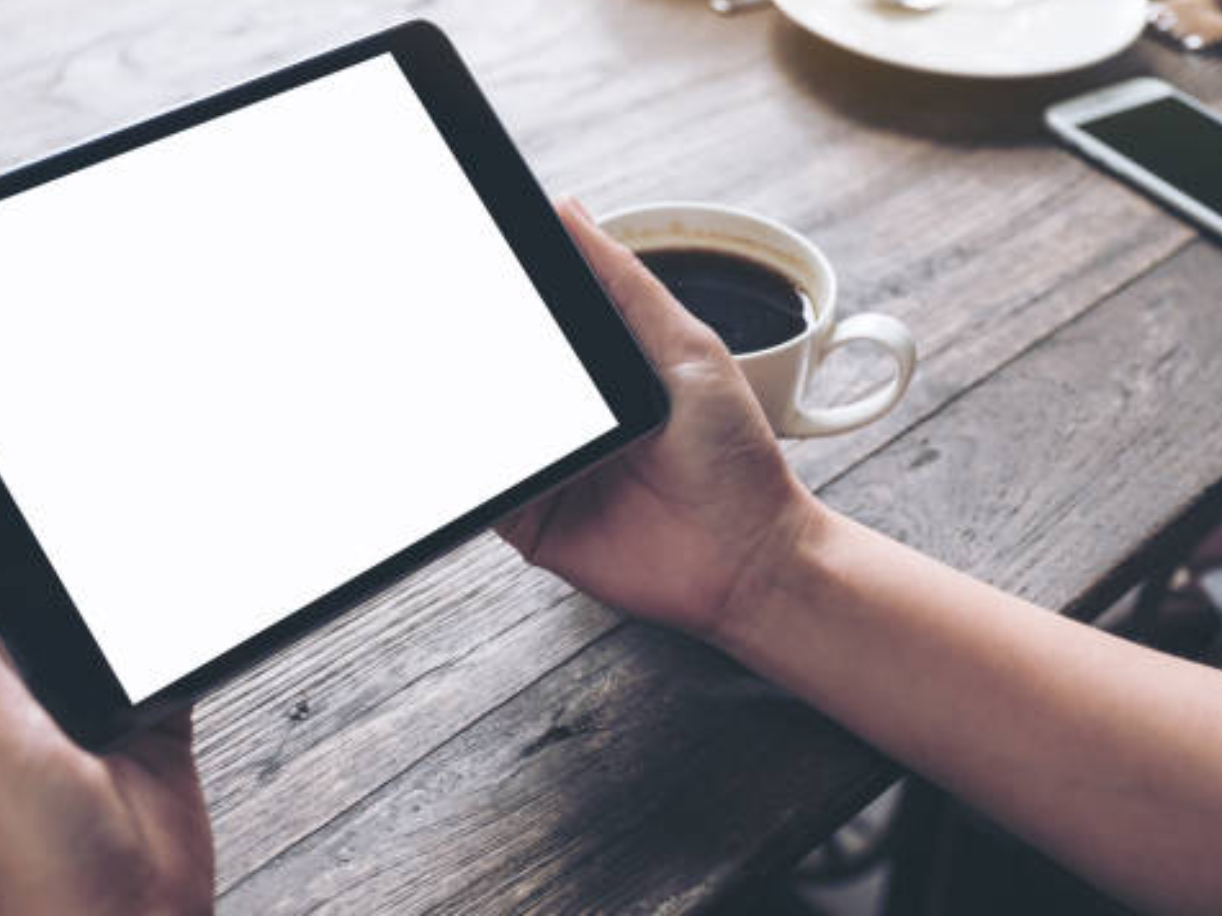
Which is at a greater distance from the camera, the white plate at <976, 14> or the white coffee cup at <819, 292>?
the white plate
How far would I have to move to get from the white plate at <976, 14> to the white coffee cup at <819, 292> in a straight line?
10.7in
